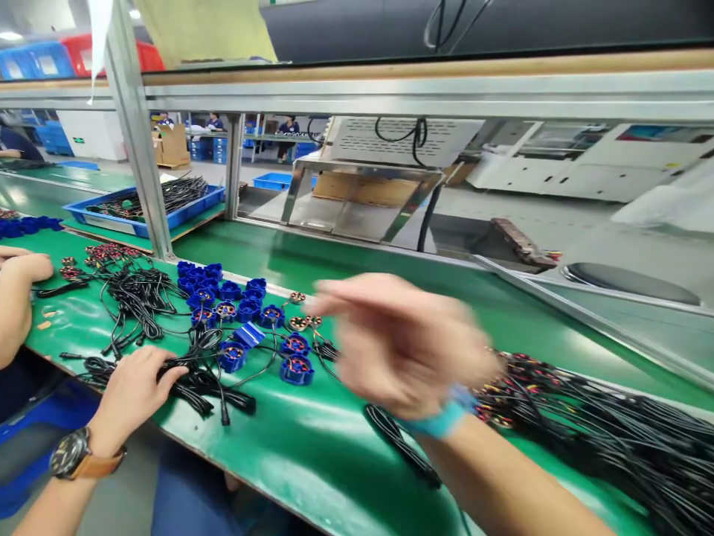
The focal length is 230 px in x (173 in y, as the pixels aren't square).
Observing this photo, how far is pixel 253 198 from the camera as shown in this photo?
4.618 feet

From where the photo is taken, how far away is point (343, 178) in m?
1.369

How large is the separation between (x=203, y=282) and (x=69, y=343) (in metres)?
0.306

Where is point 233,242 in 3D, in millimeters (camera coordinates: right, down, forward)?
(-403, -126, 778)

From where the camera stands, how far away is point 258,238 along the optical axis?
82.3cm

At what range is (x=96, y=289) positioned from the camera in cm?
35.8

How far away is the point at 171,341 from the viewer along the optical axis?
34.9 centimetres

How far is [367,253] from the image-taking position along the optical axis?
98.8 centimetres

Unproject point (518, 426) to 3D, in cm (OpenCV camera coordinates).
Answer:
(20.9, 31.4, 52.5)

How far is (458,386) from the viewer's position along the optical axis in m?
0.219

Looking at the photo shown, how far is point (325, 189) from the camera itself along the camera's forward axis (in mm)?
1367

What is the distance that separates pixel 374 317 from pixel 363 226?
1.033 metres

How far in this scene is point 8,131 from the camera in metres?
0.870

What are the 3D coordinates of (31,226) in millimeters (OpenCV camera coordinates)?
(-1006, -194, 383)
